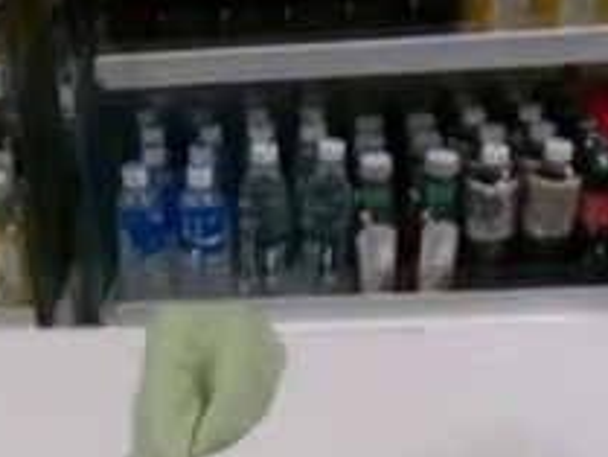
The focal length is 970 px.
Guess how far pixel [298, 310] is from the lens. Answer in metres. Tell me briefly. About 1.21 metres.
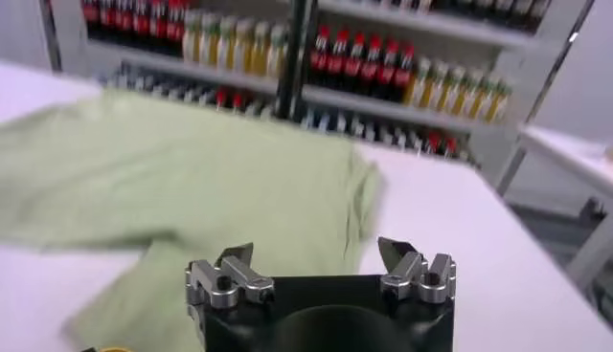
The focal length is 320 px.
Guess how far pixel [332, 17] is from the lens. Answer in metres. Tell me briefly. About 1.25 metres.
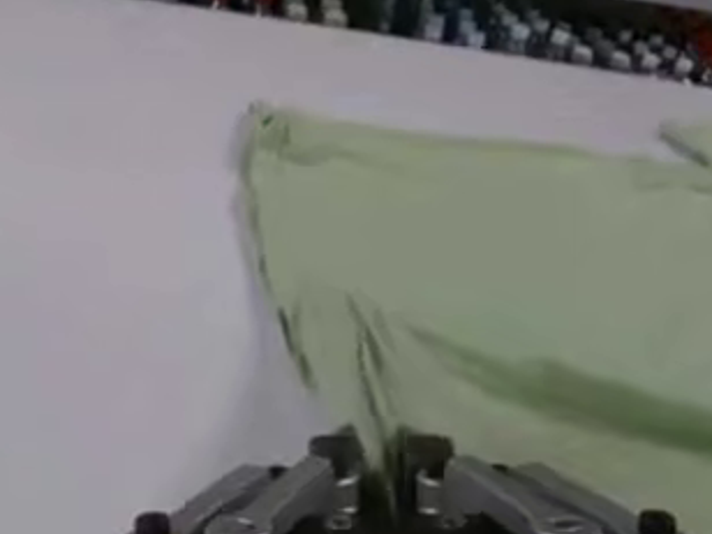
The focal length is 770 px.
Guess how far the cloth at [634, 290] is from the lens. Answer in metres. Tell me briefly. About 0.42 metres.
